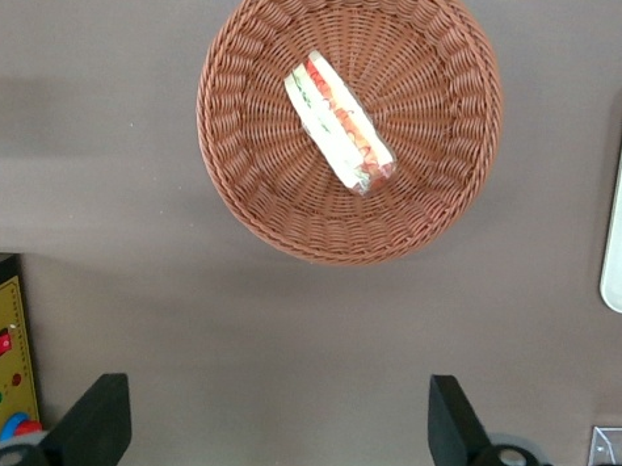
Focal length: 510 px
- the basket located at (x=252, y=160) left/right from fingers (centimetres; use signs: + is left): 5.9
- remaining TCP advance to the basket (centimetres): 39.8
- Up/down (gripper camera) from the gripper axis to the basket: up
